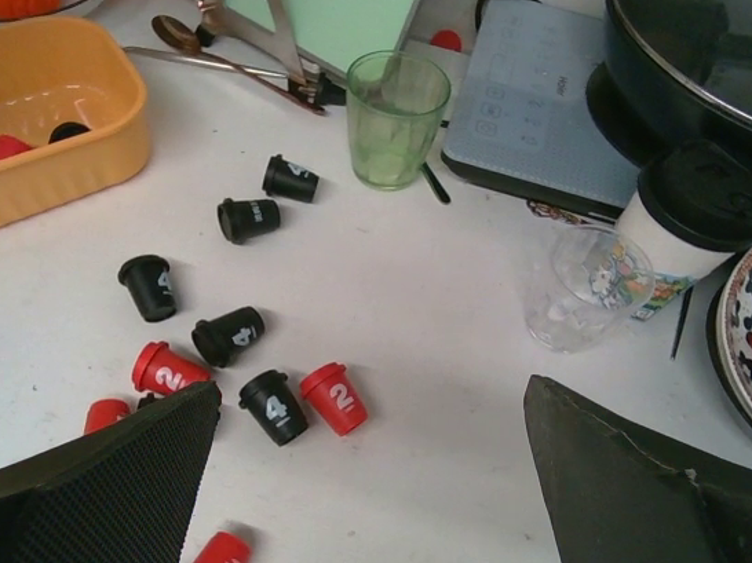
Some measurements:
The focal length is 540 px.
Depth check: which is nearer the camera, the spoon near x=167, y=26 or the green cup? Use a full sentence.
Between the spoon near x=167, y=26 and the green cup, the one closer to the camera is the green cup.
I'm about to grab the green cup. How wide is it (inches)? Tell me briefly.
Measured across, the green cup comes to 2.9 inches.
The green cup: how long (inches)? Use a full sentence.
Taking its longest dimension, the green cup measures about 4.3 inches.
Give the 3D distance separating the green cup near x=400, y=91 and the spoon near x=167, y=26. Measure in inches. Use a full sentence.
Between the green cup near x=400, y=91 and the spoon near x=167, y=26, the distance is 10.5 inches.
